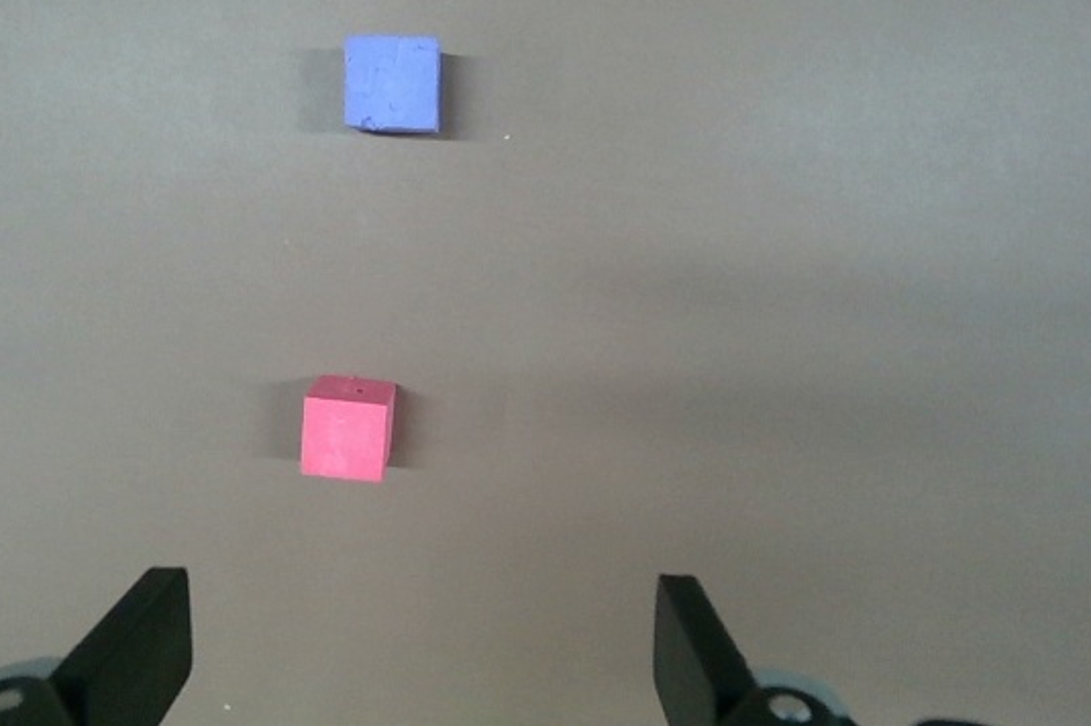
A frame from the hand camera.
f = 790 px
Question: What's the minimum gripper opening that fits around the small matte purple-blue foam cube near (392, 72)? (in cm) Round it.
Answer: Around 6 cm, I'd say.

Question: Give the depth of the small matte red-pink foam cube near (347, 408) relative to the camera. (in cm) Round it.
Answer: That's 57 cm.

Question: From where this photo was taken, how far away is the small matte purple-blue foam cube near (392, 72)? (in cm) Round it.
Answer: 52 cm.

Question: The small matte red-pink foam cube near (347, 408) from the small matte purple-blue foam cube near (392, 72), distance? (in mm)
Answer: Estimated: 234 mm.

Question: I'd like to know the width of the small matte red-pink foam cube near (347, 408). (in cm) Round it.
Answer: I'd estimate 6 cm.

